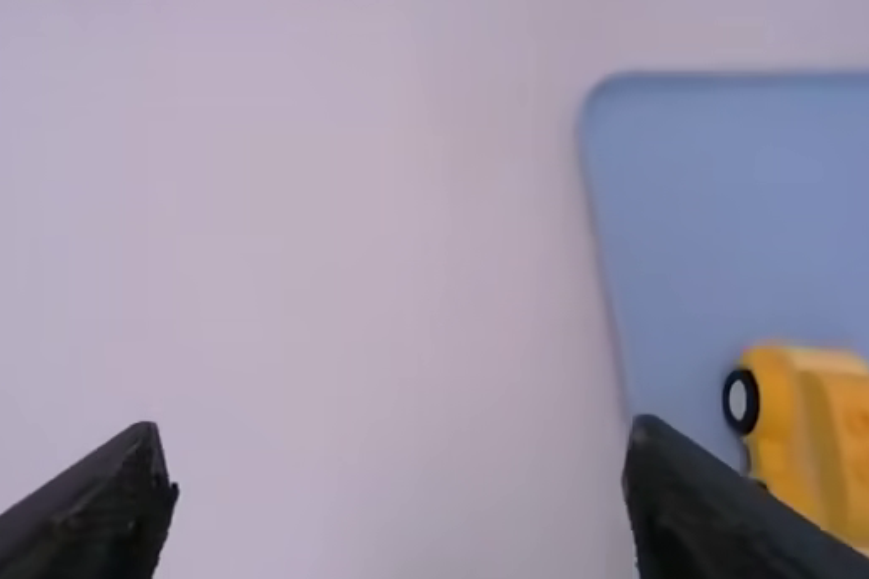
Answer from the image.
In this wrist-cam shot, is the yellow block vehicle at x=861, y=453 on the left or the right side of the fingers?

right

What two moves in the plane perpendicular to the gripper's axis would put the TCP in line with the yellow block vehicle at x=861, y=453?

right by 6.7 in and down by 4.3 in

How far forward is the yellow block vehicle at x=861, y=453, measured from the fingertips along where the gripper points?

4.2 in

